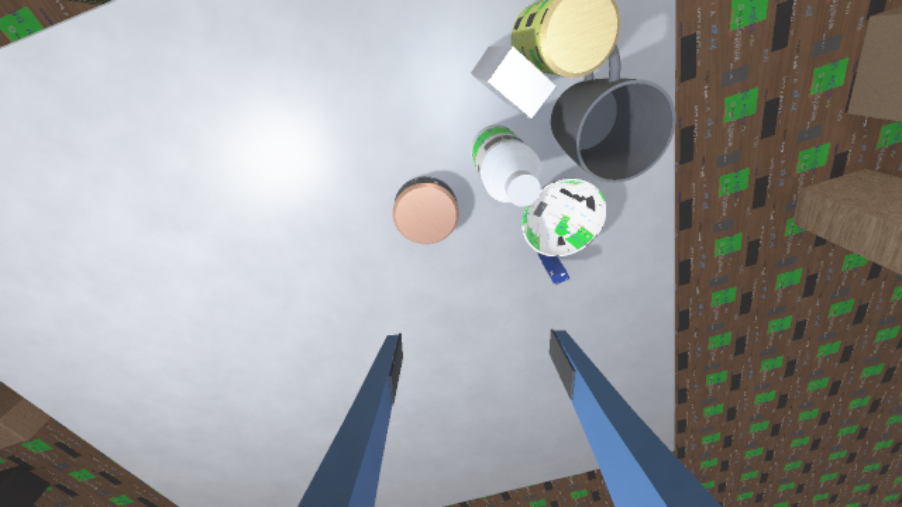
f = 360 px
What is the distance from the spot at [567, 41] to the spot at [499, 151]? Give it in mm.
104
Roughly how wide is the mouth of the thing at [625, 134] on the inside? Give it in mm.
91
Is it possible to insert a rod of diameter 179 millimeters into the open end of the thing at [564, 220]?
No.
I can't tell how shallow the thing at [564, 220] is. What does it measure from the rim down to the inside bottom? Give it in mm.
38
